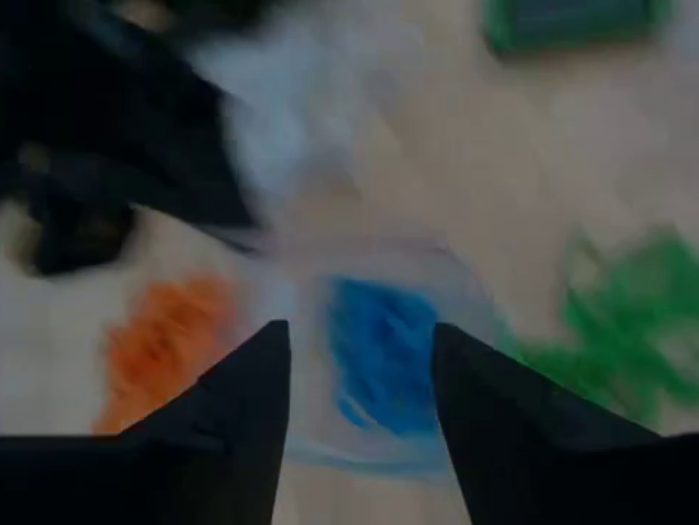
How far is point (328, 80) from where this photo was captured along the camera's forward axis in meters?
0.398

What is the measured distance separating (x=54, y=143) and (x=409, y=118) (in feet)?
0.814

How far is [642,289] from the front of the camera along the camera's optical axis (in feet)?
0.878

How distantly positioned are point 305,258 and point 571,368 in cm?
18.2

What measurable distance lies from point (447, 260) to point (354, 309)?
0.225ft

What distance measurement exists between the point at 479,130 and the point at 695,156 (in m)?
0.124

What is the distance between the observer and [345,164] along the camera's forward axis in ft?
1.193

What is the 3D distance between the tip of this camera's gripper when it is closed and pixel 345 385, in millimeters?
201

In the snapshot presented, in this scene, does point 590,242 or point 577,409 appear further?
point 590,242

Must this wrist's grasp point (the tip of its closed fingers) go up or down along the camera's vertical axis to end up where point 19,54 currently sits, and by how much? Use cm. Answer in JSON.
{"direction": "up", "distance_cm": 9.4}

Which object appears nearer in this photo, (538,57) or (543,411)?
(543,411)

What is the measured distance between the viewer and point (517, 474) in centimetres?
6.8

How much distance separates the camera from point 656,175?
0.294 m

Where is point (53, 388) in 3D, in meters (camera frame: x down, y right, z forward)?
(0.105, -0.248, 0.374)

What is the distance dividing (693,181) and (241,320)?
0.967 ft

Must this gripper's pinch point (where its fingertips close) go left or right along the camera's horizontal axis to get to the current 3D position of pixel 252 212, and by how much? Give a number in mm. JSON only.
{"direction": "left", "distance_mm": 43}

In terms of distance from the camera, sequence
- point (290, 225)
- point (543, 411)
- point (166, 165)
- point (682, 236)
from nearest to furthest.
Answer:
point (543, 411)
point (166, 165)
point (682, 236)
point (290, 225)

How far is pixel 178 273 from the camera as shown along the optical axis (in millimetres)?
377

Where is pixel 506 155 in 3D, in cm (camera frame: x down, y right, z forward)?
(-7.2, 10.4, 32.8)

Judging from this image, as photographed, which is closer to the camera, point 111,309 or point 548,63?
point 548,63

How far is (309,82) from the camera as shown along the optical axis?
0.402 meters

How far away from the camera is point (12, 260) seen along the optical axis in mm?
451

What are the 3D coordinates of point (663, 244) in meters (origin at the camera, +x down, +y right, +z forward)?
(-0.010, 0.173, 0.276)

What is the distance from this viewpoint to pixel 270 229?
36.5 cm

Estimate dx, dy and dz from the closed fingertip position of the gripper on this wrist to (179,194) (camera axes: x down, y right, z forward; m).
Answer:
(-0.048, -0.074, 0.089)

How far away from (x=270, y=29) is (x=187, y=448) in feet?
1.517

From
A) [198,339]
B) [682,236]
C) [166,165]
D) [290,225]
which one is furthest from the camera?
[290,225]
